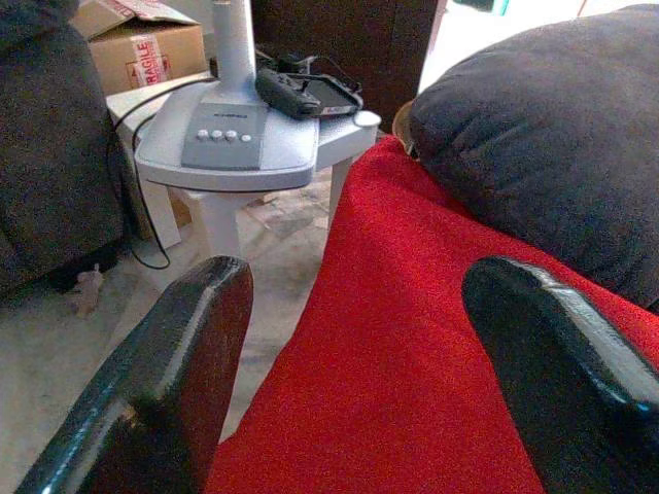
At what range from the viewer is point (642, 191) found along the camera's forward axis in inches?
10.34

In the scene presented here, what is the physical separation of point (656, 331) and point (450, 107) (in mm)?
205

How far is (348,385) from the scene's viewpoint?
0.346m

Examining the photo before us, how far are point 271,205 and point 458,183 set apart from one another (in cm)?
77.3

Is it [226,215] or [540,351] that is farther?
[226,215]

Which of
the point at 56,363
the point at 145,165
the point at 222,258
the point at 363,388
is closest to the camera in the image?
the point at 222,258

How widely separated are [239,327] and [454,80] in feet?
0.990

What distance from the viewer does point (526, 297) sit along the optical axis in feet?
0.255

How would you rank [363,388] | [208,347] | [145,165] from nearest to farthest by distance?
[208,347], [363,388], [145,165]

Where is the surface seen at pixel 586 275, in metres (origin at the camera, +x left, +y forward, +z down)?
(-0.171, 0.276, 0.021)

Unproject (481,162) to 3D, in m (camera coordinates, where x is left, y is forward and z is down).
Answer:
(-0.111, 0.307, -0.061)

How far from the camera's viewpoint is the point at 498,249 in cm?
29.7

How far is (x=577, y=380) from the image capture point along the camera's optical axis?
63mm

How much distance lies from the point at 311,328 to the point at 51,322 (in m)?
0.659

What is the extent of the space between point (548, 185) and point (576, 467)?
0.253m

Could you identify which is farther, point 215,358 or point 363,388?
point 363,388

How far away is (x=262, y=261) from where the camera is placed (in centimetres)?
92.3

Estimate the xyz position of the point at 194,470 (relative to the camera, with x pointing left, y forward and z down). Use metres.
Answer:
(0.022, 0.067, 0.037)

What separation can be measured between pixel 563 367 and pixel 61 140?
2.551ft

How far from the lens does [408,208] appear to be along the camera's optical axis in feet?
1.116

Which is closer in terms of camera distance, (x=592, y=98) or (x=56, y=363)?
(x=592, y=98)

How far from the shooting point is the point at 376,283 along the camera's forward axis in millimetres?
336

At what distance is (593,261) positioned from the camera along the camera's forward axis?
272mm
